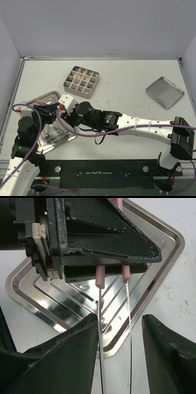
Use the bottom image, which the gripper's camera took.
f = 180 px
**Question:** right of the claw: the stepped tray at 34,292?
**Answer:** no

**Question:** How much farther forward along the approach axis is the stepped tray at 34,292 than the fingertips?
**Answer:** About 15.1 centimeters along the axis.

